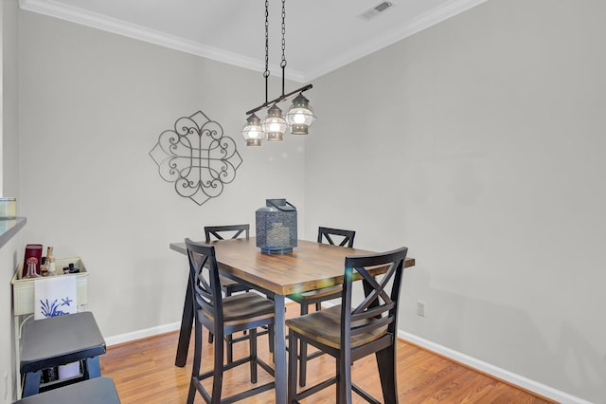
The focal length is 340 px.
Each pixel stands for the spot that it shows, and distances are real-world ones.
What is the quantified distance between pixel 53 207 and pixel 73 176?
0.27 metres

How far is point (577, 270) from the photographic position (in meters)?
2.02

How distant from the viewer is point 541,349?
2156mm

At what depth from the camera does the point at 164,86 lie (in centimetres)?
315

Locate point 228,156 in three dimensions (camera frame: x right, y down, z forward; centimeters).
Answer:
(-77, -47, 356)

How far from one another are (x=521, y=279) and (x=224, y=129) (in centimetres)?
287

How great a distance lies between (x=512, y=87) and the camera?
7.50ft

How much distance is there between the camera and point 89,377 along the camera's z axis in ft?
5.14

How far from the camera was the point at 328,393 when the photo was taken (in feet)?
7.25

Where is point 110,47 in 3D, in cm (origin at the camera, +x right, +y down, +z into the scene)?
(-162, -129, 288)

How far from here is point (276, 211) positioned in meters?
2.19

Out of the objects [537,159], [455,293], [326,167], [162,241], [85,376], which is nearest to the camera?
[85,376]

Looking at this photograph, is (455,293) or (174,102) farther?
(174,102)

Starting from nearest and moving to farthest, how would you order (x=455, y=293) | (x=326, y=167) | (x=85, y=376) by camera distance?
(x=85, y=376) < (x=455, y=293) < (x=326, y=167)

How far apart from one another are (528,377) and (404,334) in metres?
0.97

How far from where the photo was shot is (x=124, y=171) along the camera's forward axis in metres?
2.95

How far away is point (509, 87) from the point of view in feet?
7.55

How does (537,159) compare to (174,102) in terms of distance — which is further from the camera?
(174,102)

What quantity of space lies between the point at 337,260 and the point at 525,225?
1.27m

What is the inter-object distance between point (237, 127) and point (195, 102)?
49cm

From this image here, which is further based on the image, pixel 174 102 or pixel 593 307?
pixel 174 102

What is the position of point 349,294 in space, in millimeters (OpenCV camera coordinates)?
(209, 411, 1522)

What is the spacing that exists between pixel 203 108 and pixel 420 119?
2.05 meters
